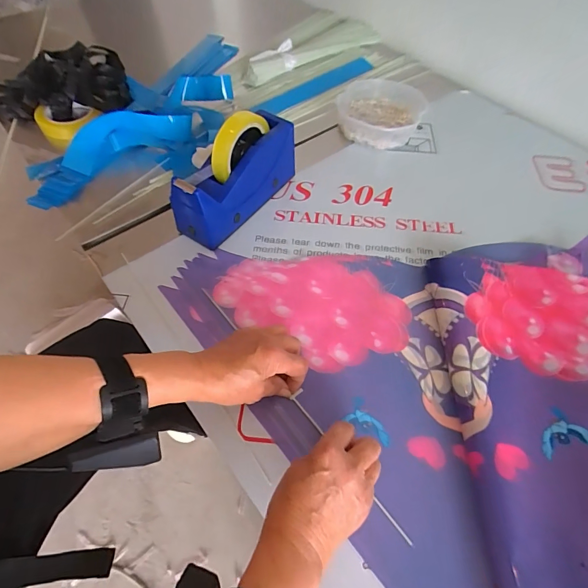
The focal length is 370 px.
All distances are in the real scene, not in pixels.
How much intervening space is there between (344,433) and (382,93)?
634 millimetres

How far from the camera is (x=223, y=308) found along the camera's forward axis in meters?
0.481

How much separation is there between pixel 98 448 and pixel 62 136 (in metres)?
0.578

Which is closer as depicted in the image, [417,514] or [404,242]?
[417,514]

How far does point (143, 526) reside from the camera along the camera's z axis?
724 mm

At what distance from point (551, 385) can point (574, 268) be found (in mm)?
193

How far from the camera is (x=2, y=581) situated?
0.979 ft

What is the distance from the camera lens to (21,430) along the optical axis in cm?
25.2

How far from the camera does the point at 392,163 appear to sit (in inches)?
24.81

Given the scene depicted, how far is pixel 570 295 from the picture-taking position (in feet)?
1.573

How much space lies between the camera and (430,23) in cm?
92.1

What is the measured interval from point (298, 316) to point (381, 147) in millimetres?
364

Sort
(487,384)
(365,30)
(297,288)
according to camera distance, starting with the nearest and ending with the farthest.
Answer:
(487,384) → (297,288) → (365,30)

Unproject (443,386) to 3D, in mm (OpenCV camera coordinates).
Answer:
(170, 105, 424)

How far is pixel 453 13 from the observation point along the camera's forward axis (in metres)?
0.898

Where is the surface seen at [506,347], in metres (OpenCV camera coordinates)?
(0.243, 0.062, 0.428)

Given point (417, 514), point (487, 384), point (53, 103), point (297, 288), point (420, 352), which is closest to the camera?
point (417, 514)

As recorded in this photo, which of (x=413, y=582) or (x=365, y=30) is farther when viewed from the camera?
(x=365, y=30)

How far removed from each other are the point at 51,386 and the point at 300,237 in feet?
1.193

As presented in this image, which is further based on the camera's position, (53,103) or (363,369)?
(53,103)

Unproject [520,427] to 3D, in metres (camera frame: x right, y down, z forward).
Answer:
(0.227, 0.134, 0.375)

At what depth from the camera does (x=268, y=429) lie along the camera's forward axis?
406 mm

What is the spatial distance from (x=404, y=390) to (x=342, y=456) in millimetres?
139
